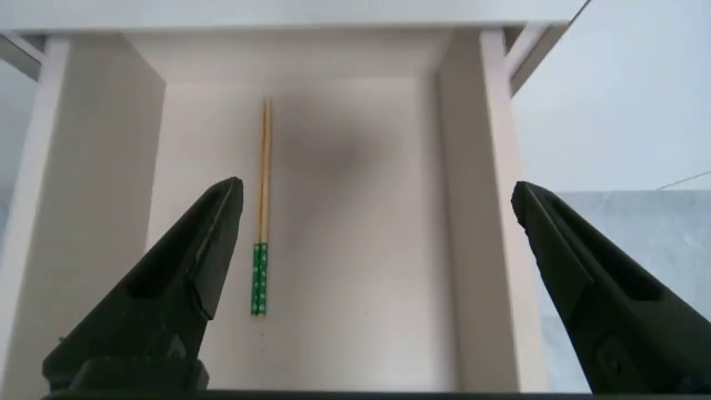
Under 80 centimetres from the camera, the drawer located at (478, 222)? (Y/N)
Y
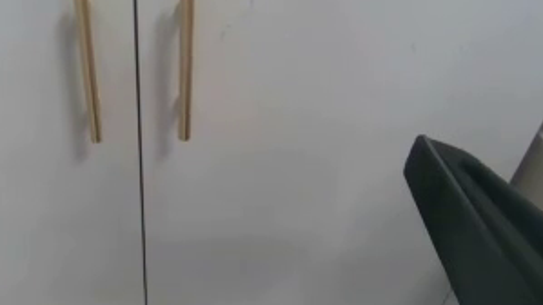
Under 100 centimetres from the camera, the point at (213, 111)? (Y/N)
Y
